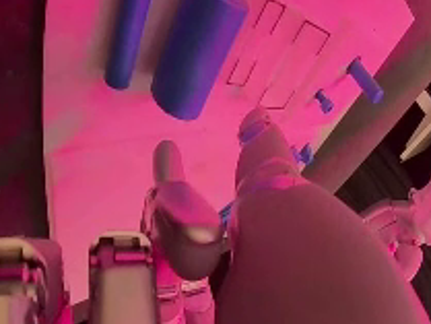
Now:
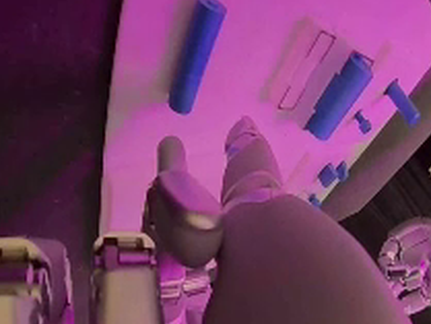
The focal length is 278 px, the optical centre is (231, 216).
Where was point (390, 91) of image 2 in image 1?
[353, 70]
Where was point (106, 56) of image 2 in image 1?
[37, 32]
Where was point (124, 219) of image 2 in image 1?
[71, 208]
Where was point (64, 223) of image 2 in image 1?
[13, 215]
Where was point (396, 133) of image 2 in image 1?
[362, 116]
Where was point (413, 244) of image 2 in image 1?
[382, 226]
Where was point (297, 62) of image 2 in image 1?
[246, 34]
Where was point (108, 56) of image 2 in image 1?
[39, 32]
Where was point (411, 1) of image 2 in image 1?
out of view
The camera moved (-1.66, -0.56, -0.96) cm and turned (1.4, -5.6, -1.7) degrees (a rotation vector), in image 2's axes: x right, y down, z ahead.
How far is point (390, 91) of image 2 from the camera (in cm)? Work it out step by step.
In image 1: (353, 70)
Lens distortion: too large to triangulate
Estimated depth ≈ 26.7 cm
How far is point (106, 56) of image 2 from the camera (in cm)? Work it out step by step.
In image 1: (37, 32)
Lens distortion: too large to triangulate
Estimated depth ≈ 11.7 cm
